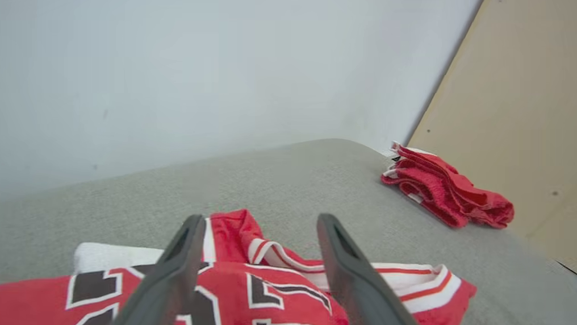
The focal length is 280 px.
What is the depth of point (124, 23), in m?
0.407
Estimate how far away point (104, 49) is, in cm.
40.9
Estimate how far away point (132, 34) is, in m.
0.420
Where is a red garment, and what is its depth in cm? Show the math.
Location: (430, 180)
Edge pixels: (396, 162), (503, 227)
Apparent span = sqrt((503 - 396)**2 + (227 - 162)**2) = 125 px
Real span ~ 18.1 cm
Depth = focal length * real span / apparent span = 280 * 18.1 / 125 = 40.5 cm
